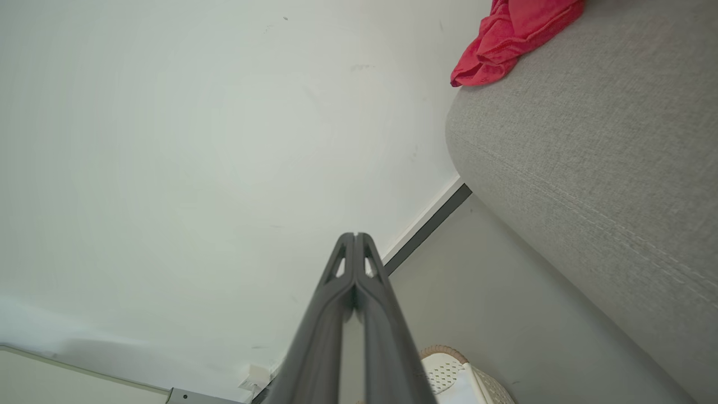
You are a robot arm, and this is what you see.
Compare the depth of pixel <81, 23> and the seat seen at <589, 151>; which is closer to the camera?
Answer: The seat seen at <589, 151>
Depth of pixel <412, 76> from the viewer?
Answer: 58.1 cm
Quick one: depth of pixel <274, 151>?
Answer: 62.3 cm
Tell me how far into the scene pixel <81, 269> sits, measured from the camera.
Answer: 70.3 cm
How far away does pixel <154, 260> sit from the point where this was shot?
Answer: 72.6 cm
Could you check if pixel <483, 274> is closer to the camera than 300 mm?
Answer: No
